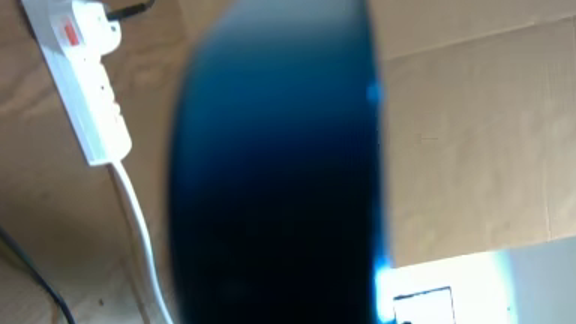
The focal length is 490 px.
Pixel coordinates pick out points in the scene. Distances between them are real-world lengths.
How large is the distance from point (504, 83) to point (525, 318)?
9.978 feet

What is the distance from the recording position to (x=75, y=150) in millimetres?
499

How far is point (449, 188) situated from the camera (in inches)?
35.38

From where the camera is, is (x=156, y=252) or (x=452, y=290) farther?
(x=452, y=290)

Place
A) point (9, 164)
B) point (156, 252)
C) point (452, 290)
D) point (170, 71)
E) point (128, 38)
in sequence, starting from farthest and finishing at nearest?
point (452, 290) → point (170, 71) → point (128, 38) → point (156, 252) → point (9, 164)

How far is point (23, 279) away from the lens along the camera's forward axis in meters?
0.389

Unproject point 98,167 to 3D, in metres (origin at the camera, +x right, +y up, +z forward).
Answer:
(-0.194, -0.006, 0.529)

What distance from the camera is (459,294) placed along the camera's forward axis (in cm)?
330.5

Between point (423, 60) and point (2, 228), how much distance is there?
0.677 metres

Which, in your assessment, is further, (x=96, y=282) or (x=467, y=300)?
(x=467, y=300)

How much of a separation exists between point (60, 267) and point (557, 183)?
81.2cm

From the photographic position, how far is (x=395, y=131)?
0.885 m

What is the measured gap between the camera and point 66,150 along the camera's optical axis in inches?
19.02

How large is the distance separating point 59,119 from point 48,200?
0.280 feet

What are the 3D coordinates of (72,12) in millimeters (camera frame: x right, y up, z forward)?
(-184, 129, 453)

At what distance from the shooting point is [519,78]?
81.5 centimetres

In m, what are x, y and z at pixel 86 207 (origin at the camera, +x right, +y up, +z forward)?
(-0.192, -0.045, 0.491)

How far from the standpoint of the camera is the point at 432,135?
875 millimetres

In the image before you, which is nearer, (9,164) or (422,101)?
(9,164)

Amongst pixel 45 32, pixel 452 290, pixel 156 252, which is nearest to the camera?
pixel 45 32

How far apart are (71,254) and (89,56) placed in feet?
0.609

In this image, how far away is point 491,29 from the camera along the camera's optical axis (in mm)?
800

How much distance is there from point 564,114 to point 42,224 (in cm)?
80.7
